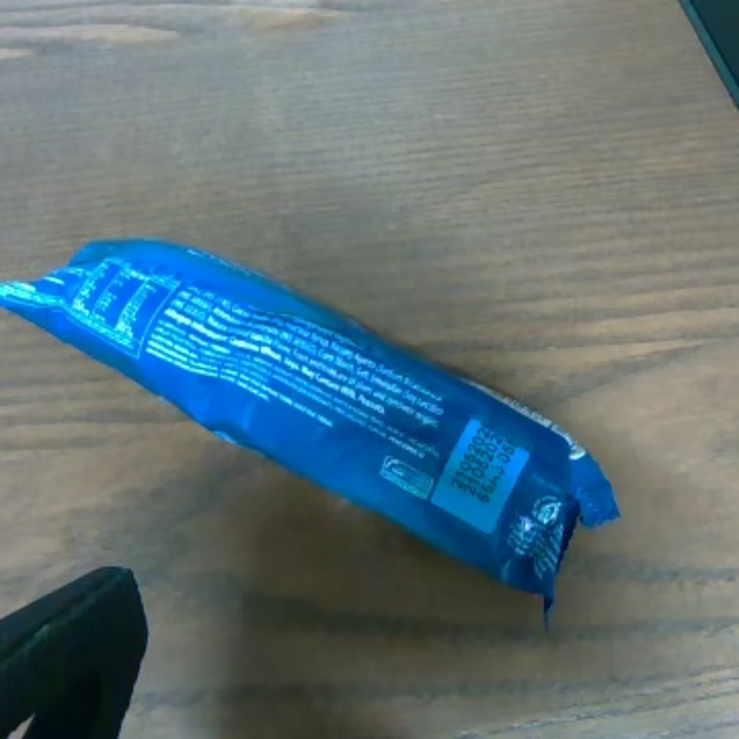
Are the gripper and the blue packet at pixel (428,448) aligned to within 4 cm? yep
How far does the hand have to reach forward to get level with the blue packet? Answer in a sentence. In the pointing direction, the distance still to close between the jaws and the blue packet is 7.0 cm.
